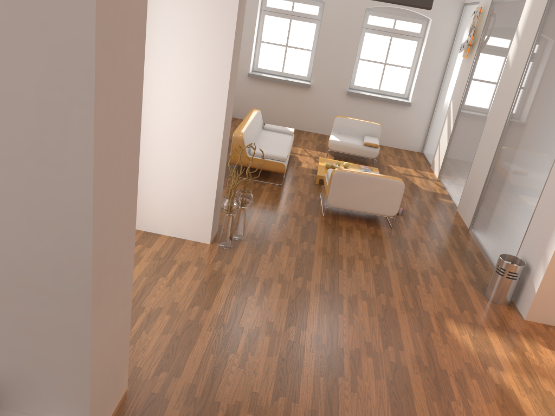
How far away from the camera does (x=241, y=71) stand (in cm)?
1014

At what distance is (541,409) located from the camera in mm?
3466

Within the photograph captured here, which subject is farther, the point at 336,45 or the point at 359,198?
the point at 336,45

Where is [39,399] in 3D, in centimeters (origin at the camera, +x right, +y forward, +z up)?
(-122, 247, -98)

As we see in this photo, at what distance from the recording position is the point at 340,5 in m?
9.45

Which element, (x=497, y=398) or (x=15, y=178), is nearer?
(x=15, y=178)

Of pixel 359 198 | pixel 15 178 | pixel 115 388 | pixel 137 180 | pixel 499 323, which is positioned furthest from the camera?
pixel 359 198

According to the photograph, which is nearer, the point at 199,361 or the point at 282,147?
the point at 199,361

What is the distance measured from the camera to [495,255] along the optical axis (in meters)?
5.59

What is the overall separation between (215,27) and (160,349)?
8.88 feet

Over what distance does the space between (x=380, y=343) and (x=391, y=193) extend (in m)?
2.48

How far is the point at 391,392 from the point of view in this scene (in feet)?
11.1

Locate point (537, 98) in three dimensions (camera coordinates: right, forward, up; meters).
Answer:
(2.86, 5.27, 1.20)

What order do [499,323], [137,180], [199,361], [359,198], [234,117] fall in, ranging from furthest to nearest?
[234,117], [359,198], [499,323], [199,361], [137,180]

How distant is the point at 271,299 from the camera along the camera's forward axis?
166 inches

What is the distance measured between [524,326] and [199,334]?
9.92 feet

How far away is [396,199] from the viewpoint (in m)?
5.96

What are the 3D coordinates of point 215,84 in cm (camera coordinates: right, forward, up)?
(-56, 437, 112)

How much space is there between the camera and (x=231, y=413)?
2.98 m

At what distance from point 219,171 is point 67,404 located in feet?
8.85

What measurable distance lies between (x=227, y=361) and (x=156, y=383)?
52 centimetres

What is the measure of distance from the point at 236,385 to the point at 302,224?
285cm

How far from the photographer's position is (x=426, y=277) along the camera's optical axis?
5.07m
